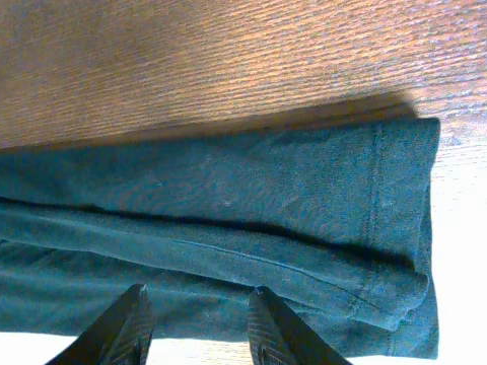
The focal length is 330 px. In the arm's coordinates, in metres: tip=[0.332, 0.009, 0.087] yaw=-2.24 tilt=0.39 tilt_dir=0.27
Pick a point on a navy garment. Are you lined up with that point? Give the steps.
Navy garment: at (287, 211)
Going straight down, the gripper lands at: (251, 214)
Error right in the image ≈ 0.018 m
Error up in the image ≈ 0.004 m
Image right, in the arm's axes = (cos(yaw), sin(yaw)) = (cos(-2.24), sin(-2.24)) = (-0.620, -0.784)
Image up, in the arm's axes = (-sin(yaw), cos(yaw)) = (0.784, -0.620)
Move = error right · image right + error up · image up = 0.018 · (-0.620, -0.784) + 0.004 · (0.784, -0.620) = (-0.008, -0.017) m
Target = tip + move = (0.332, 0.009) + (-0.008, -0.017) = (0.324, -0.008) m
Distance to move = √((-0.008)² + (-0.017)²) = 0.019 m
Lined up (within 0.02 m)? 0.019 < 0.02, so yes
